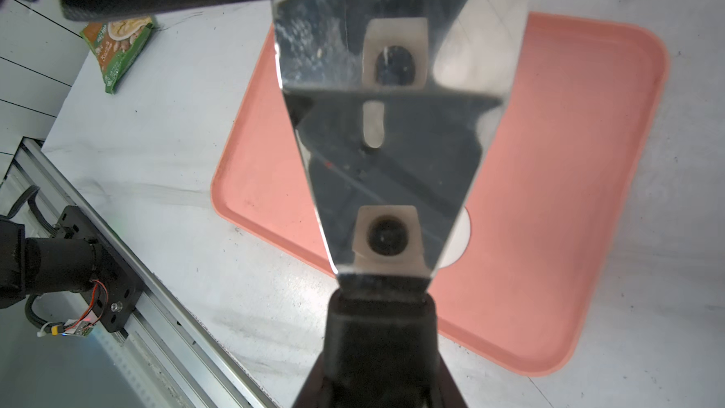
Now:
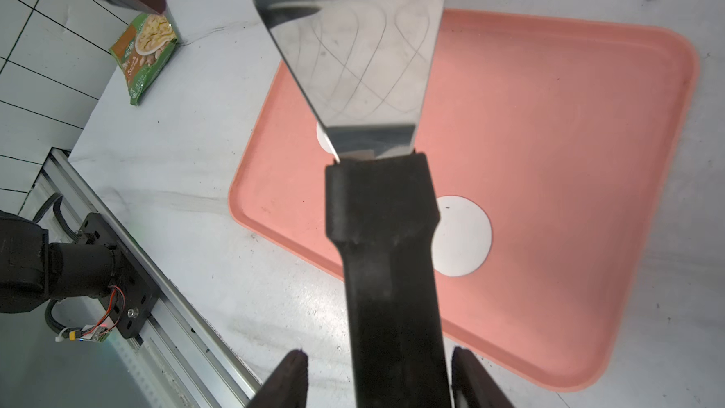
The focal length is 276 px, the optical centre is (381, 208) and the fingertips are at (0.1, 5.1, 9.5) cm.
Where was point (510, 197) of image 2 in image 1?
[487, 191]
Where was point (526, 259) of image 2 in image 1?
[502, 251]
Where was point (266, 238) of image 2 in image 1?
[250, 232]
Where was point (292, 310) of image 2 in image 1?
[277, 302]
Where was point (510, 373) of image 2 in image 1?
[485, 360]
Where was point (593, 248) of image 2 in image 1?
[565, 241]
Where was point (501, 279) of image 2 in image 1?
[479, 270]
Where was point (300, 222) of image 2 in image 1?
[284, 215]
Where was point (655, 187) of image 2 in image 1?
[625, 183]
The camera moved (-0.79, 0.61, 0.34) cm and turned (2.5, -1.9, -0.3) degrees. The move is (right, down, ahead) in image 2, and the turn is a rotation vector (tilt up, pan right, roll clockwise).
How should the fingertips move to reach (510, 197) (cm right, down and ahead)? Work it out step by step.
Match in image 1: (487, 191)
Lens distortion: small, but non-square pixels can throw off triangulation
Depth ≈ 23.9 cm
Right of the camera = (x - centre x) * depth / focal length = (510 - 381) * 23.9 / 276 = 11.2 cm
Down from the camera = (y - centre y) * depth / focal length = (197 - 208) * 23.9 / 276 = -1.0 cm
From the fingertips = (right, down, depth) - fingertips = (11.2, -1.0, 23.9) - (0.1, 5.1, 9.5) = (11.1, -6.1, 14.4) cm
Is that point where the fingertips would close? no
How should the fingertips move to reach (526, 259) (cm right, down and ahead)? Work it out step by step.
Match in image 1: (502, 251)
Lens distortion: small
Without the rotation = (502, 251) rotated by (-2.5, 1.9, 0.3) degrees = (514, 265)
Shift in x = 514 - 526 = -12 px
Pixels from centre = 514 - 381 = 133 px
Depth = (focal length * move right - pixels from centre * move ahead) / shift = (276 * (-0.79) - 133 * 0.34) / (-12) = (-218.04 - 45.22) / (-12) = -263.26 / (-12) = 21.9 cm
Right of the camera ≈ 11.5 cm
Down from the camera ≈ 3.8 cm
From the fingertips = (right, down, depth) - fingertips = (11.5, 3.8, 21.9) - (0.1, 5.1, 9.5) = (11.4, -1.3, 12.4) cm
Is that point where the fingertips would close? no
